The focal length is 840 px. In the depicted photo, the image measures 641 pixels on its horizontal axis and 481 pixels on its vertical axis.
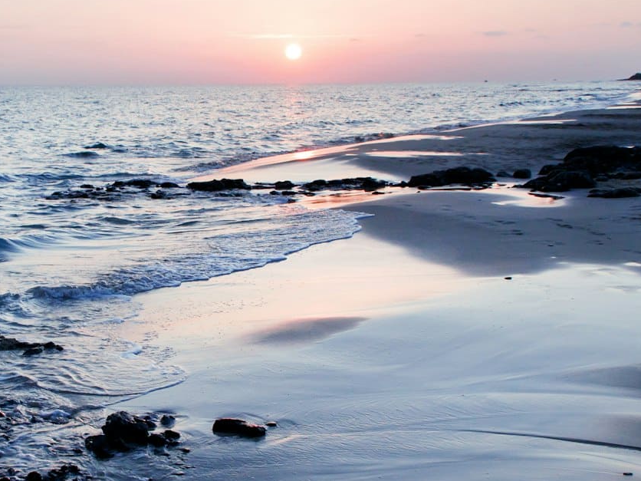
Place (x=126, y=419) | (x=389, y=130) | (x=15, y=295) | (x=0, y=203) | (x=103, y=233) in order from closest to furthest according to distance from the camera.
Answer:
1. (x=126, y=419)
2. (x=15, y=295)
3. (x=103, y=233)
4. (x=0, y=203)
5. (x=389, y=130)

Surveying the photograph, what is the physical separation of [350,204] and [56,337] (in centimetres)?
1030

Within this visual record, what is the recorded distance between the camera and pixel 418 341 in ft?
25.8

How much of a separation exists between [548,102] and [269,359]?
6617 centimetres

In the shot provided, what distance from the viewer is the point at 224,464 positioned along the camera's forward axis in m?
5.26

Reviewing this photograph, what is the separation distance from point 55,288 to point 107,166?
20836mm

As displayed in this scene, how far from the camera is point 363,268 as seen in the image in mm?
11551

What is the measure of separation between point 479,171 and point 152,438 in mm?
16564

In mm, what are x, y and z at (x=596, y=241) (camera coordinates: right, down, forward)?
(3685, 53, 12578)

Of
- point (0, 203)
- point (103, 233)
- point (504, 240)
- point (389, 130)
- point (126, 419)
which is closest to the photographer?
point (126, 419)

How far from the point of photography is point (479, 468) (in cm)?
514

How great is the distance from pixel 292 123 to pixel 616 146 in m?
35.0

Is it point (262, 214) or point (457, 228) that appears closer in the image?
point (457, 228)

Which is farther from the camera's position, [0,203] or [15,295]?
[0,203]

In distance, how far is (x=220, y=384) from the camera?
6865 millimetres

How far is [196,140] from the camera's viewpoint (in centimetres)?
4287

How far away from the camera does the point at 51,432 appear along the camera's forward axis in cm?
585

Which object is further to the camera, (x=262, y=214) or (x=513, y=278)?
(x=262, y=214)

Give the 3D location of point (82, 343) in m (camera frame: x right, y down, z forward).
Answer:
(-2.43, 1.05, 8.31)

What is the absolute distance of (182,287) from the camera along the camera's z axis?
10.9 meters

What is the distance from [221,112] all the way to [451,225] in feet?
222

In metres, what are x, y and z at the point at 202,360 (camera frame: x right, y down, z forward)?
(-1.08, 1.09, 7.60)

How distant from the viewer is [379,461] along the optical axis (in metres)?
5.25
